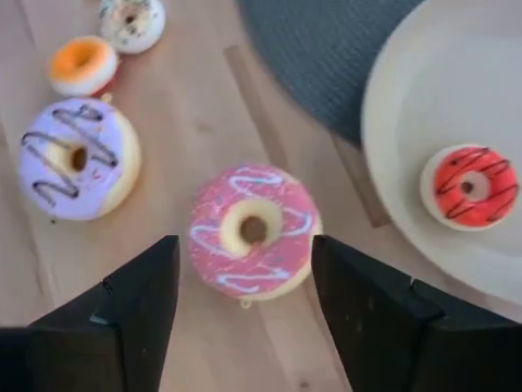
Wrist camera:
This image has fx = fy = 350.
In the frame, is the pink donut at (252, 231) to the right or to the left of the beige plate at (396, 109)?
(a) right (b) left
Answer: (b)
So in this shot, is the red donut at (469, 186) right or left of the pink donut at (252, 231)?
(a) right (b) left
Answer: (a)
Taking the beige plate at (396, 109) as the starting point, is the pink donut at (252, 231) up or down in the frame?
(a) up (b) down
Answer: (b)
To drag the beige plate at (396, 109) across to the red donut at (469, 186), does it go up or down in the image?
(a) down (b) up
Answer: (a)
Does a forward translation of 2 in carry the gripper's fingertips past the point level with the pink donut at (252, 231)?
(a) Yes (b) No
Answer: (b)
